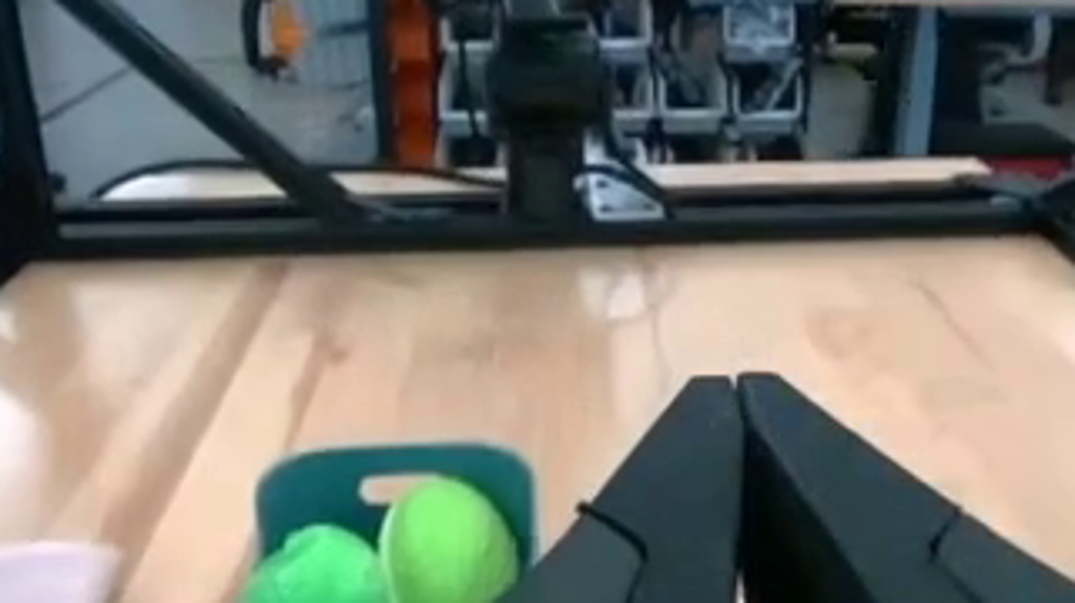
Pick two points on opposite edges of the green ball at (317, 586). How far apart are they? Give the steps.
Real span ≈ 4.2 cm
Opposite edges: (249, 586), (383, 586)
Span in pixels = 383 - 249 = 134 px
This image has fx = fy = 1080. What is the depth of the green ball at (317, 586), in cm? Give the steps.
Depth = focal length * real span / span in pixels = 1080 * 4.2 / 134 = 33.9 cm
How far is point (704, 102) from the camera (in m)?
2.23
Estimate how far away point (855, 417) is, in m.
0.55
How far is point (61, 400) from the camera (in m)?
0.55
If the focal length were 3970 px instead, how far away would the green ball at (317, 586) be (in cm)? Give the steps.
Depth = focal length * real span / span in pixels = 3970 * 4.2 / 134 = 124.4 cm
